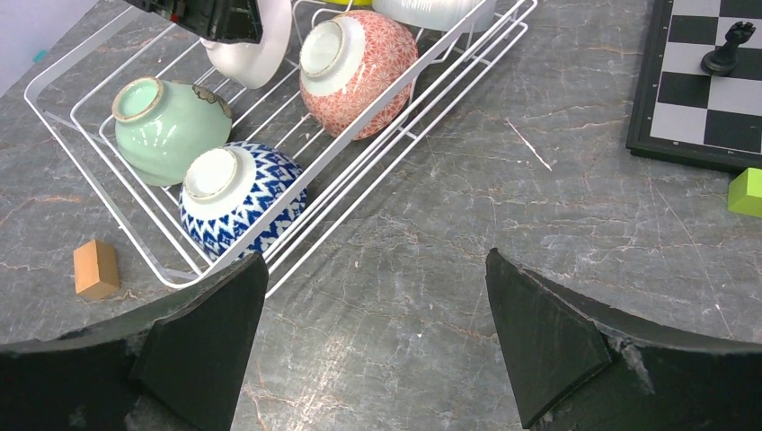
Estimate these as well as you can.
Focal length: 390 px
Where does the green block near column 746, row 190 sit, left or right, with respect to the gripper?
Right.
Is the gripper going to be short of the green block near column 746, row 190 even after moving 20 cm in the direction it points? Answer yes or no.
No.
